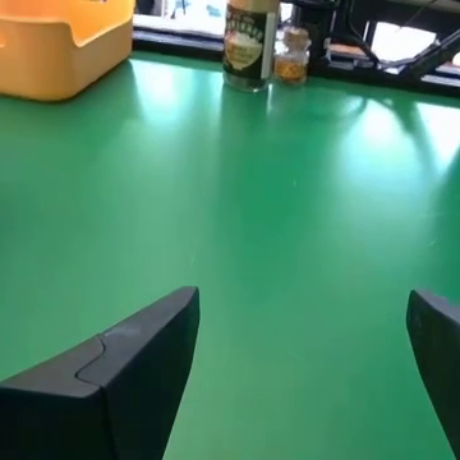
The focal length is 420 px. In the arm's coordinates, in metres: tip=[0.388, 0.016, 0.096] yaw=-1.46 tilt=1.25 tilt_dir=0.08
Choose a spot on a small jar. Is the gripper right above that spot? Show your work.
Small jar: pixel (293, 45)
Where the gripper would land: below the image
Offset right in the image ≈ 0.022 m
Offset up in the image ≈ 0.443 m
Image right, in the arm's axes = (cos(yaw), sin(yaw)) = (cos(-1.46), sin(-1.46)) = (0.111, -0.994)
Image up, in the arm's axes = (-sin(yaw), cos(yaw)) = (0.994, 0.111)
Move = offset right · image right + offset up · image up = 0.022 · (0.111, -0.994) + 0.443 · (0.994, 0.111) = (0.443, 0.027) m
Goal = tip + move = (0.388, 0.016) + (0.443, 0.027) = (0.831, 0.043) m
Length of the move = √(0.443² + 0.027²) = 0.444 m
Lined up (within 0.02 m)? 0.444 ≥ 0.02, so no
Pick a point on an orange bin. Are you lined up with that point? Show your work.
Orange bin: pixel (31, 49)
Where the gripper would land: below the image
Offset right in the image ≈ -0.220 m
Offset up in the image ≈ 0.314 m
Image right, in the arm's axes = (cos(yaw), sin(yaw)) = (cos(-1.46), sin(-1.46)) = (0.111, -0.994)
Image up, in the arm's axes = (-sin(yaw), cos(yaw)) = (0.994, 0.111)
Move = offset right · image right + offset up · image up = -0.220 · (0.111, -0.994) + 0.314 · (0.994, 0.111) = (0.288, 0.254) m
Goal = tip + move = (0.388, 0.016) + (0.288, 0.254) = (0.676, 0.270) m
Length of the move = √(0.288² + 0.254²) = 0.384 m
Lined up (within 0.02 m)? 0.384 ≥ 0.02, so no
